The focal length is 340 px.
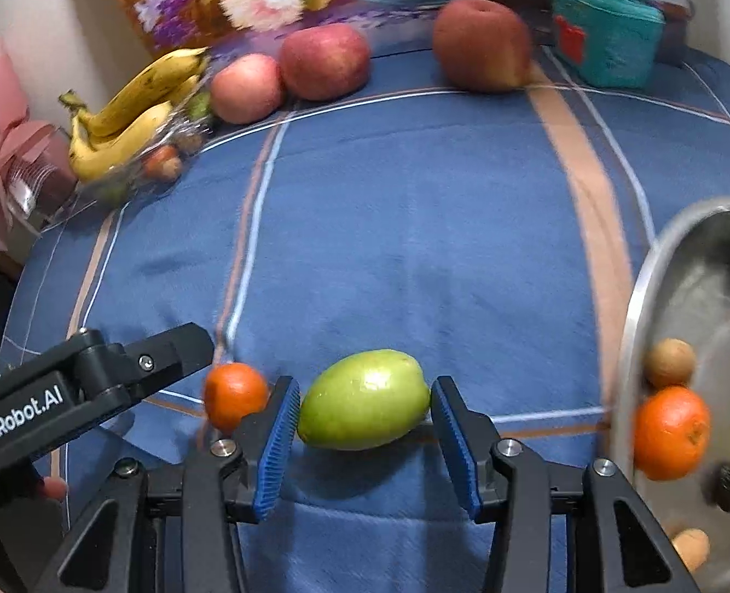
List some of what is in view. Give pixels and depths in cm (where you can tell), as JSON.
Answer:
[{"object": "green fruit", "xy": [363, 400], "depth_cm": 10.9}, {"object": "metal bowl", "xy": [653, 272]}]

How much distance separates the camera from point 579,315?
0.428ft

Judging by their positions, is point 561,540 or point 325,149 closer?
point 561,540

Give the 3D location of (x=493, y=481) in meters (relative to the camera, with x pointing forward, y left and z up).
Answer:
(0.066, -0.030, -0.043)

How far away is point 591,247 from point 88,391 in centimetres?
21.2

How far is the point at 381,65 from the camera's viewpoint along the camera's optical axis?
0.838 ft

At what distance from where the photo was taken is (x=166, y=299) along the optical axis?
0.210 metres

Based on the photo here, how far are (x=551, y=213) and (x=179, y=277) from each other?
23.9 cm

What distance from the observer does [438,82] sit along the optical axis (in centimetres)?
22.1

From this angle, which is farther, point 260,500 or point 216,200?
point 216,200

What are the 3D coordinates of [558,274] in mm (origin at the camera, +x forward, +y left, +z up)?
(139, -91, 10)

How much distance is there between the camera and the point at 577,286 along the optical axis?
0.134 meters

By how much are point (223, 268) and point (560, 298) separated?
194 mm

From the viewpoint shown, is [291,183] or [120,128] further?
[120,128]

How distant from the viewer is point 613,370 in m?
0.117

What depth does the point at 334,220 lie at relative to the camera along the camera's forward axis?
0.189 metres

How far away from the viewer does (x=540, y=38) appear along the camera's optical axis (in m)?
0.214

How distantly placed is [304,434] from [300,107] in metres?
0.258
